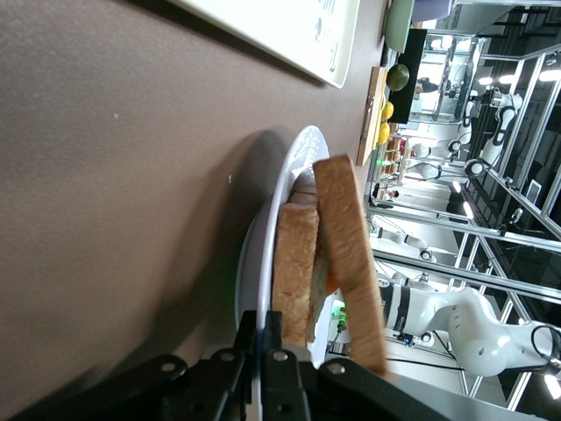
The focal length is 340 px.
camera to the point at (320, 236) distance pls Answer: It's roughly 164 mm from the lens.
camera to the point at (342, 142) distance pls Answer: It's roughly 540 mm from the lens.
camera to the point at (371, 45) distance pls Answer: It's roughly 652 mm from the lens.
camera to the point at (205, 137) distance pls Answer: It's roughly 146 mm from the lens.
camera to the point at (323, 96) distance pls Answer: It's roughly 350 mm from the lens.
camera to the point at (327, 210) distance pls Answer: It's roughly 160 mm from the lens.
